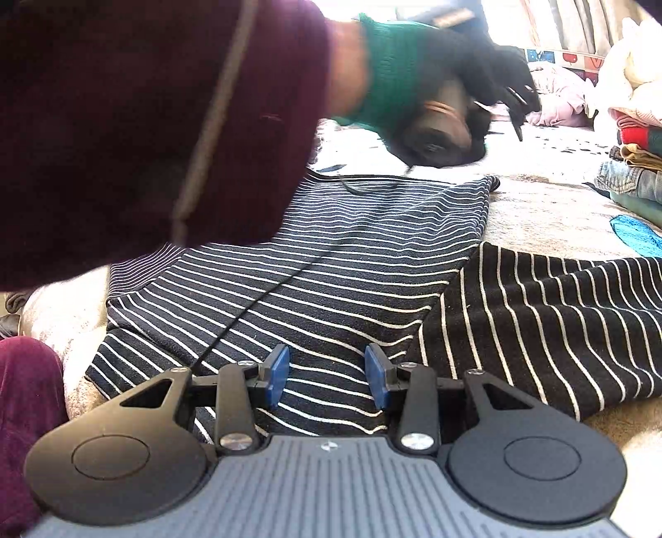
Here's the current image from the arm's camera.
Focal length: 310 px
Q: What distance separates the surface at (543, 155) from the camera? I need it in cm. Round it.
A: 45 centimetres.
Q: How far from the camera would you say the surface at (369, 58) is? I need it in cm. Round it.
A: 13 centimetres.
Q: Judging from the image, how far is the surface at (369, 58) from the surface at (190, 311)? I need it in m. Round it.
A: 0.20 metres.
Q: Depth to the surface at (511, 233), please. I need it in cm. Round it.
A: 23 centimetres.
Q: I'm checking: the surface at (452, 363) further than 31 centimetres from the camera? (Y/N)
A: N.
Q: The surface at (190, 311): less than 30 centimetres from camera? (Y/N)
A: Y.
